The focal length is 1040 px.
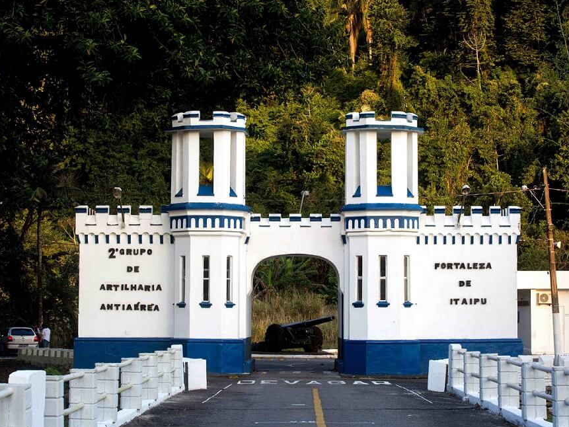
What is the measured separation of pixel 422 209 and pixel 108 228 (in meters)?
9.91

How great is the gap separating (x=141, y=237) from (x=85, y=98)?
6.40 metres

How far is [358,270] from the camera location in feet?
106

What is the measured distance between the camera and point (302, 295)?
183ft

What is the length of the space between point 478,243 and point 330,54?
789 centimetres

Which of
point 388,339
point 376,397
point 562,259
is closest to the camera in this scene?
point 376,397

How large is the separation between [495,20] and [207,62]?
47.6 m

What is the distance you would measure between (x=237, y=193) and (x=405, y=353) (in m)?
7.14

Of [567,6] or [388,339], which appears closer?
[388,339]

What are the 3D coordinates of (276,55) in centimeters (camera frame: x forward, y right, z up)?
(2987, -23, 453)

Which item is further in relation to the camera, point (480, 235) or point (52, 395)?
point (480, 235)

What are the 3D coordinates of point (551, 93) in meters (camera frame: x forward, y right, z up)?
(59.55, 15.31, 6.88)

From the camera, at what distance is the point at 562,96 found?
4596cm

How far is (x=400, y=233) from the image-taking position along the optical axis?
105 ft

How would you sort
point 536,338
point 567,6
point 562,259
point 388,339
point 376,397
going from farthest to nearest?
point 567,6 → point 562,259 → point 536,338 → point 388,339 → point 376,397

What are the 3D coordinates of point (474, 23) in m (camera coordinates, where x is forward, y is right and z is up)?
(66.13, 12.08, 12.10)

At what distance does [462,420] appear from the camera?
17.8 meters

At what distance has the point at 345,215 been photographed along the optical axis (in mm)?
32486

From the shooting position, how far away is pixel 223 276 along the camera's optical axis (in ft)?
105

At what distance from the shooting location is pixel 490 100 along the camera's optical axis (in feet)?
204

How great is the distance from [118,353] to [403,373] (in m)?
8.79

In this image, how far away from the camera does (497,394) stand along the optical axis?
19148 mm
